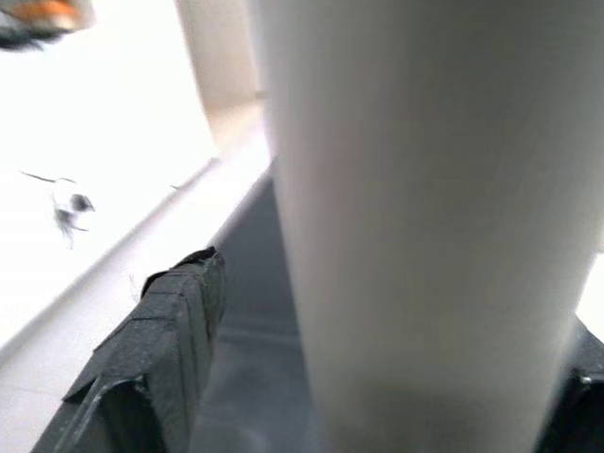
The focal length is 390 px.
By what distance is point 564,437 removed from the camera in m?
0.063

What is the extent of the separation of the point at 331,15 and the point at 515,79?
0.076ft

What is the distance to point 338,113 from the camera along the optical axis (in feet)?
0.174

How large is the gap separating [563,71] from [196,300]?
0.071 metres

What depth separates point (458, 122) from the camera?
0.047 m

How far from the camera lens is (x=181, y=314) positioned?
70mm

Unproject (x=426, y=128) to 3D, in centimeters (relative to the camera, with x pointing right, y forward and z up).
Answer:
(1.6, 4.8, 1.3)

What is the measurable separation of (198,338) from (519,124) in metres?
0.067

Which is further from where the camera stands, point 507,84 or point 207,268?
point 207,268

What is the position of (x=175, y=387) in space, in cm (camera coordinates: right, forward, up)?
(-2.2, 6.6, -2.8)

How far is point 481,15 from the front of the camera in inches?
1.65

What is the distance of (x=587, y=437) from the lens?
61mm

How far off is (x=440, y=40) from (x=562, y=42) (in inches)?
0.51

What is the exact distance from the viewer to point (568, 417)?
0.202ft

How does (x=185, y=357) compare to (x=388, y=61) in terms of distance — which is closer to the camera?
(x=388, y=61)

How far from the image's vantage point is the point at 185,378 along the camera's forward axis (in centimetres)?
7.0

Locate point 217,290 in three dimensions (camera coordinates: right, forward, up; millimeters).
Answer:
(-21, 93, -15)

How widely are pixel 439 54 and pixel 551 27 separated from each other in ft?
0.039

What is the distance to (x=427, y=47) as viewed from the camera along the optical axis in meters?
0.044
